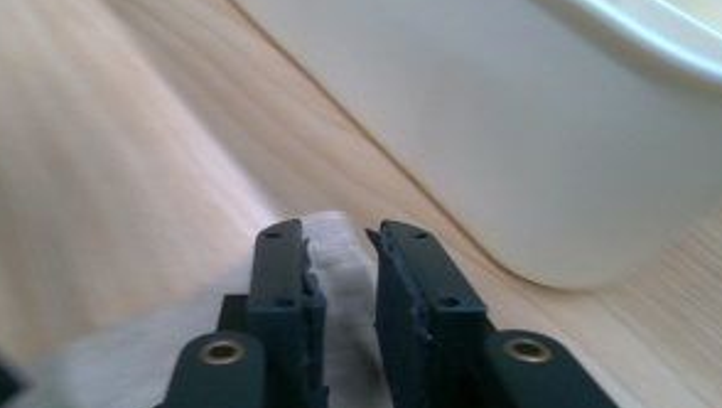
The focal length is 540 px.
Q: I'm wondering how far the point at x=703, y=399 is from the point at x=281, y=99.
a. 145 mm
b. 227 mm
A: a.
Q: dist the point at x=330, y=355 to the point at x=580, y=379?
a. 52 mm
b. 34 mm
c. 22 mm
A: a.
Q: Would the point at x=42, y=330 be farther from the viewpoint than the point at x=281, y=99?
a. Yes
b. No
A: b.
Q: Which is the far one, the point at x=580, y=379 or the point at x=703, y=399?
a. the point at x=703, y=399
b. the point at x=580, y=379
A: a.
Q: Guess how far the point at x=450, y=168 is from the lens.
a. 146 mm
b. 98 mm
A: a.
